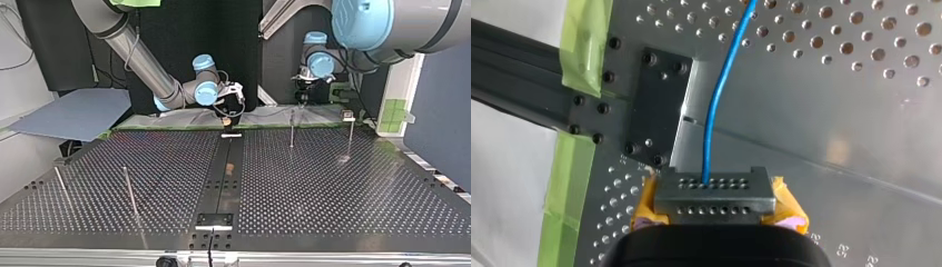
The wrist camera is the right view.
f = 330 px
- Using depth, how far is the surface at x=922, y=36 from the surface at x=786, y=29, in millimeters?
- 84 millimeters
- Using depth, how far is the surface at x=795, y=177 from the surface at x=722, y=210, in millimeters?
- 149 millimeters
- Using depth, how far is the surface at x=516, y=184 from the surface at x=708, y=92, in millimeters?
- 257 millimeters
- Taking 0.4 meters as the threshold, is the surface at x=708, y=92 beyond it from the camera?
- no
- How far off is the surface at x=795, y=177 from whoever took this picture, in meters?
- 0.248 meters
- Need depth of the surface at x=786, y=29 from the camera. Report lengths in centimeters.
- 23.9 centimeters
